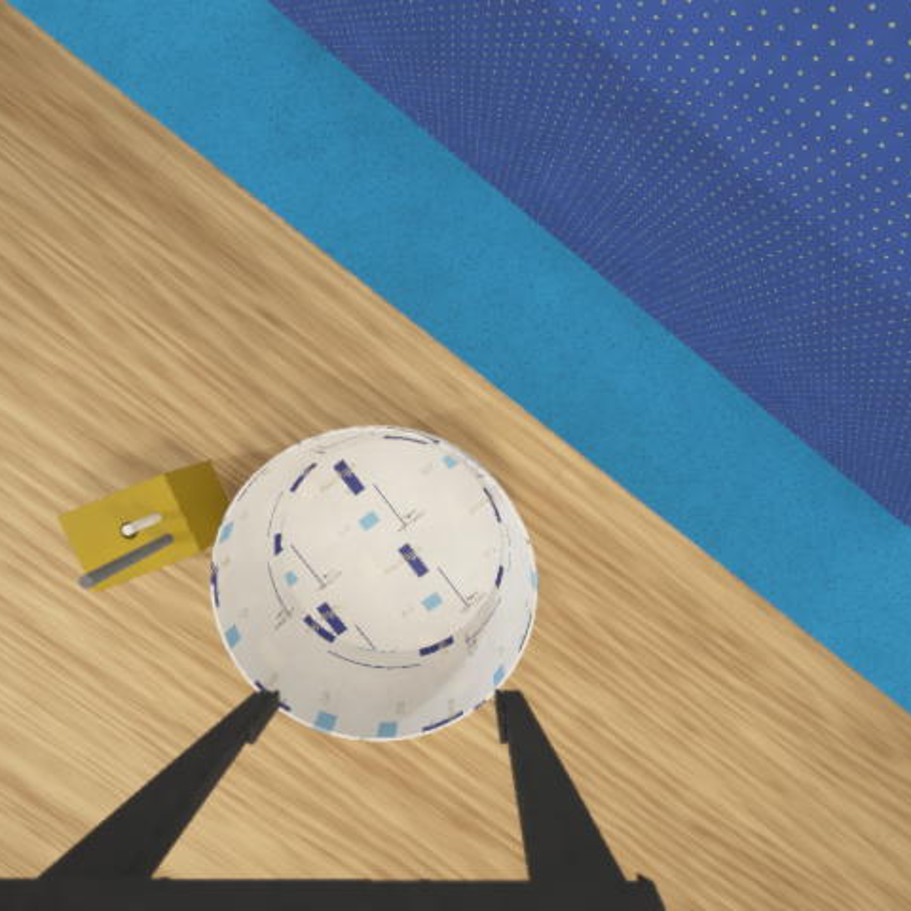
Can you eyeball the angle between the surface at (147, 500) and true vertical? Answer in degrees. 90 degrees.
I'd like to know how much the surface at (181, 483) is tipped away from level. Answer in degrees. 90 degrees.
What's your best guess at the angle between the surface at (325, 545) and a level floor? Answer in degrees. 0 degrees.
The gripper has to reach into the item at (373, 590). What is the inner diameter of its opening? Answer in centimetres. 17.0 centimeters.
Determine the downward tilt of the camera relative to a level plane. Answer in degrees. 82 degrees.
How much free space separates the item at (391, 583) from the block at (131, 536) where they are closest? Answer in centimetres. 1.7 centimeters.
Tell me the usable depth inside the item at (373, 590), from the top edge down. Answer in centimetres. 7.2 centimeters.
